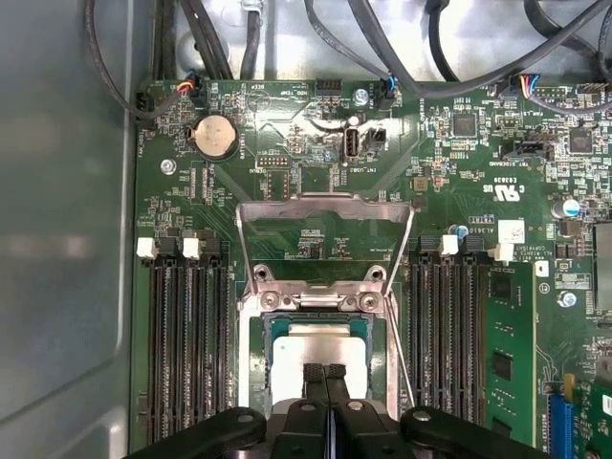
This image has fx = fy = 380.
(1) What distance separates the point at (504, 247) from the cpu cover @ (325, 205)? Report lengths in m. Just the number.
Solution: 0.089
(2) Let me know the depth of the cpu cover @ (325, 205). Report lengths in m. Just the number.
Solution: 0.125
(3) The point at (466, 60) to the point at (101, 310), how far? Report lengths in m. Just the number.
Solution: 0.218
